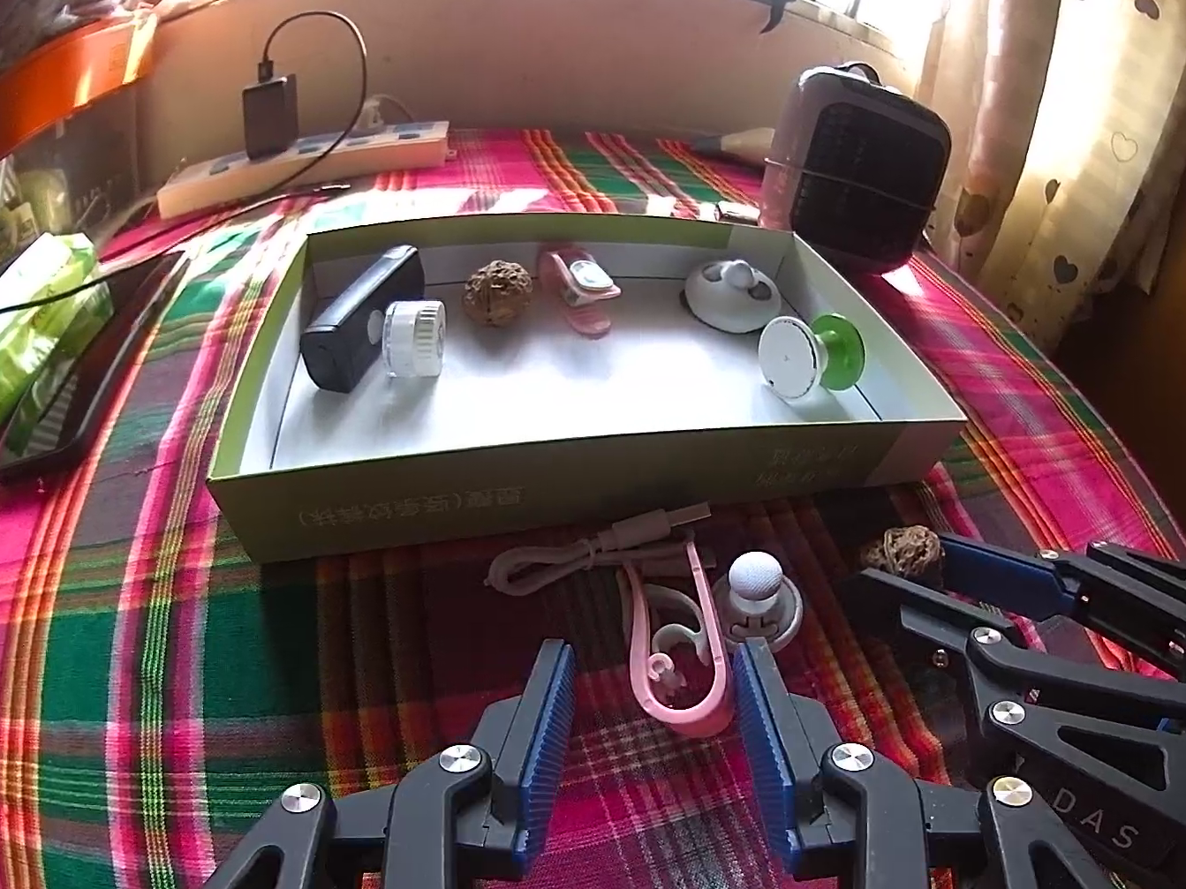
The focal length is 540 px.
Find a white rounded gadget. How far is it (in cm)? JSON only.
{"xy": [753, 598], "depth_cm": 12.9}
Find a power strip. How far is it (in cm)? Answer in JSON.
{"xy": [381, 156], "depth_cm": 30.3}
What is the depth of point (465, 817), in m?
0.068
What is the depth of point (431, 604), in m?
0.132
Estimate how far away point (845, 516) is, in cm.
18.3
